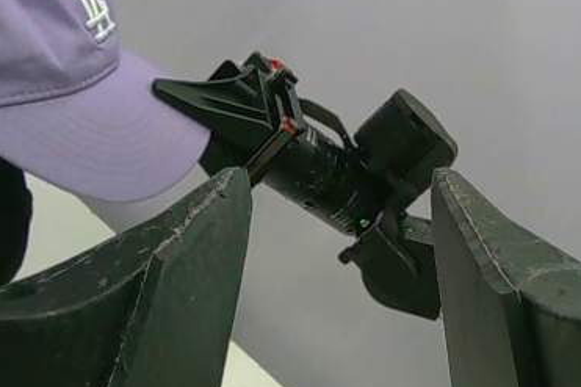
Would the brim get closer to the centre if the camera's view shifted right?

no

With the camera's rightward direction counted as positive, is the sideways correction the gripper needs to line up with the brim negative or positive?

negative

